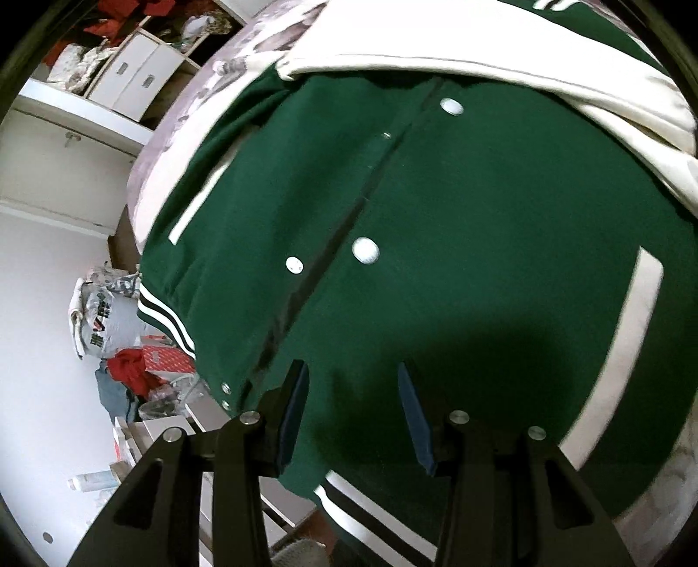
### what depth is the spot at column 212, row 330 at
19.5 centimetres

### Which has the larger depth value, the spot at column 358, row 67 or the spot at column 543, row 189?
the spot at column 358, row 67

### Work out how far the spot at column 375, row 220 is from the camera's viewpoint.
14.5 centimetres

